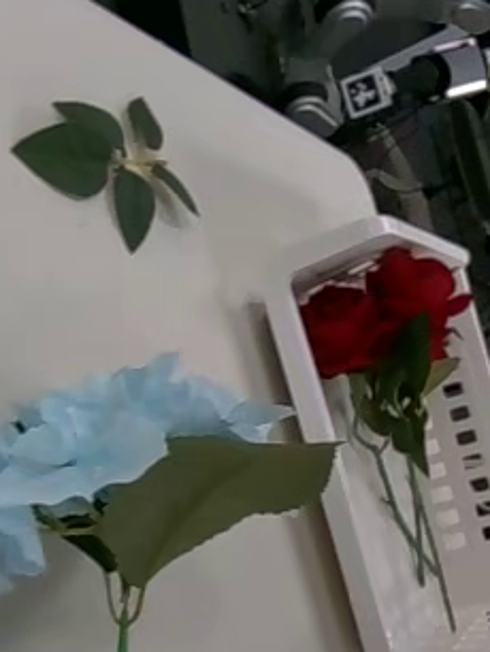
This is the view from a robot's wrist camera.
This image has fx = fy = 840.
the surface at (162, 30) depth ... 85.9 inches
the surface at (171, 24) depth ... 85.5 inches
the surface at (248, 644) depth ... 20.2 inches
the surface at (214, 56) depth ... 88.1 inches
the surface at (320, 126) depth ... 92.9 inches
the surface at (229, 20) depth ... 94.6 inches
